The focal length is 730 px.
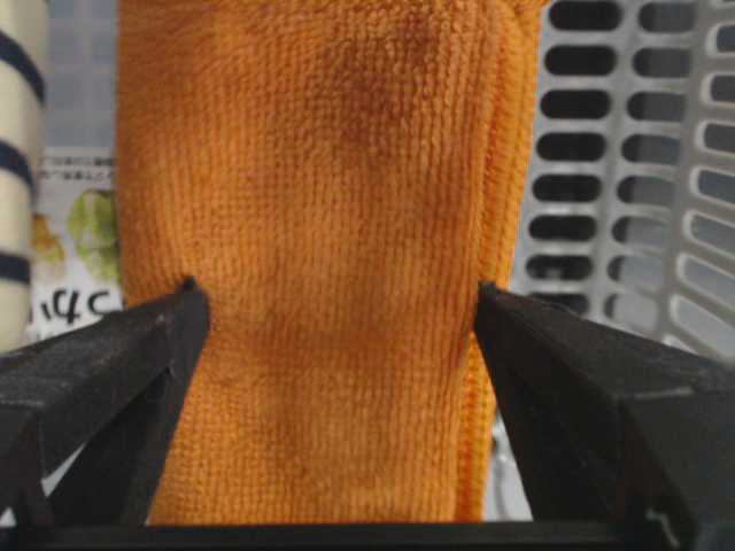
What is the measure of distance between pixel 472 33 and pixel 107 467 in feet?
0.341

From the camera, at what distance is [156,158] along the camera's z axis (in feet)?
0.499

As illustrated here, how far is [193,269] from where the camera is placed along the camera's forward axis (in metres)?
0.154

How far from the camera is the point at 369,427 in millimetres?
157

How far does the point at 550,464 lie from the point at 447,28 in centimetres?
8.3

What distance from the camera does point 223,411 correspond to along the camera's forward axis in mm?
159

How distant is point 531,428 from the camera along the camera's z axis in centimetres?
13.0

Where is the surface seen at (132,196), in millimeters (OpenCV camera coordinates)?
(-47, -16, 155)

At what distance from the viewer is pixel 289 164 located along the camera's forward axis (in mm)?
152

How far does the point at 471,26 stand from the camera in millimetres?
143

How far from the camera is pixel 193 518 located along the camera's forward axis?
160 millimetres

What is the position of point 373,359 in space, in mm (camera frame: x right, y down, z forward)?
(4, 19, 155)

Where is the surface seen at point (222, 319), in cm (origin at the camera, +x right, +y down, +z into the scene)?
(-2.8, 1.0, 15.6)

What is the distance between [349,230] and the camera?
153 mm

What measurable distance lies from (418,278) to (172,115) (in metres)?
0.061

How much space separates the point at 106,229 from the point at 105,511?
0.059 meters

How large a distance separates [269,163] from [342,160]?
1.5 cm
